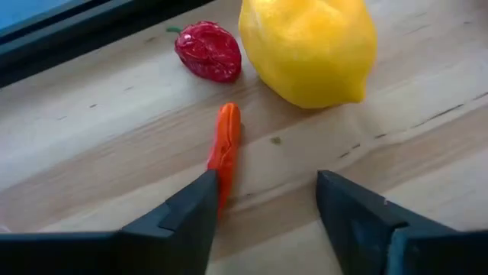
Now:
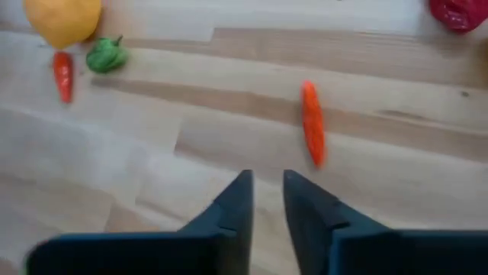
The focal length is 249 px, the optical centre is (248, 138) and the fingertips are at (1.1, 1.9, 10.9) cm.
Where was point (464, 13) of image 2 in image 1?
[218, 63]
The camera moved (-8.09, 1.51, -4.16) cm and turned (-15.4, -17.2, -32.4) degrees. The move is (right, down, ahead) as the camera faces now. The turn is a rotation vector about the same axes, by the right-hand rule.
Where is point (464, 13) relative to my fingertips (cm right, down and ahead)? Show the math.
In image 1: (218, 63)
Lens distortion: small
Corrected for the turn = (218, 63) rotated by (15.4, 17.2, 32.4) degrees = (365, -2)
Parallax in x = 365 - 464 = -99 px
Pixels from centre = 365 - 248 = 117 px
Depth = (focal length × move right - pixels from centre × move ahead) / parallax = (249 × (-8.09) - 117 × (-4.16)) / (-99) = (-2014.41 - (-486.72)) / (-99) = -1527.69 / (-99) = 15.4 cm
Right of the camera ≈ 13.6 cm
Down from the camera ≈ -7.8 cm
Offset = (right, down, depth) - fingertips = (13.6, -7.8, 15.4) - (1.1, 1.9, 10.9) = (12.5, -9.7, 4.5) cm
If I closed now, would that point be between the fingertips? no
